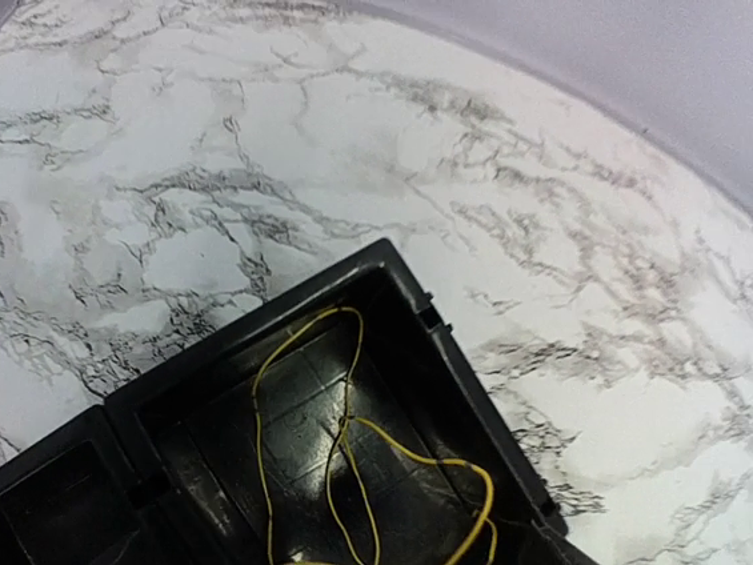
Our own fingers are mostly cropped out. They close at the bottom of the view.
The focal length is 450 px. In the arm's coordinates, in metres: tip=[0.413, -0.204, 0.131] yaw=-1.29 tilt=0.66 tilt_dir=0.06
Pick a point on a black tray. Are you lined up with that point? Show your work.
Black tray: at (120, 493)
Going straight down, the gripper lands at: (300, 489)
Error right in the image ≈ -0.066 m
Error up in the image ≈ 0.008 m
Image right, in the arm's axes = (cos(yaw), sin(yaw)) = (cos(-1.29), sin(-1.29)) = (0.277, -0.961)
Image up, in the arm's axes = (-sin(yaw), cos(yaw)) = (0.961, 0.277)
Move = error right × image right + error up × image up = -0.066 × (0.277, -0.961) + 0.008 × (0.961, 0.277) = (-0.011, 0.066) m
New position = tip + move = (0.413, -0.204) + (-0.011, 0.066) = (0.402, -0.138) m
Length of the move = √((-0.011)² + 0.066²) = 0.067 m
Lined up (within 0.02 m)? 0.067 ≥ 0.02, so no
